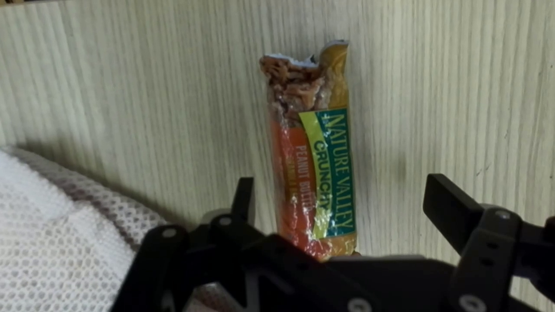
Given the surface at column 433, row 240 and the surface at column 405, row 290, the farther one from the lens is the surface at column 433, row 240.
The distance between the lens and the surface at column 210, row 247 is 11 cm.
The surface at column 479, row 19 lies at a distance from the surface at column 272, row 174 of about 14 cm.
